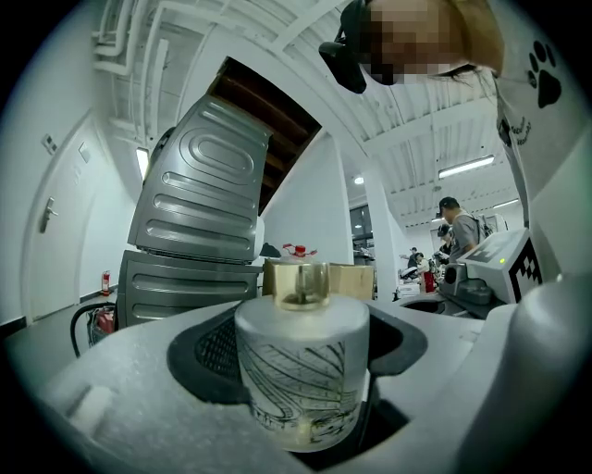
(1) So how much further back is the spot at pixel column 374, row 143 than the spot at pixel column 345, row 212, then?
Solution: approx. 1.3 ft
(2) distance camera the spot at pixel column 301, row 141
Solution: approx. 5.0 ft
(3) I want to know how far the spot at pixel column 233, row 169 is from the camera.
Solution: approx. 1.8 ft
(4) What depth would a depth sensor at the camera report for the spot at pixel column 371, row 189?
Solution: approx. 6.1 ft
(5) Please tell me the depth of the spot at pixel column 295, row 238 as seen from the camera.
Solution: approx. 5.1 ft
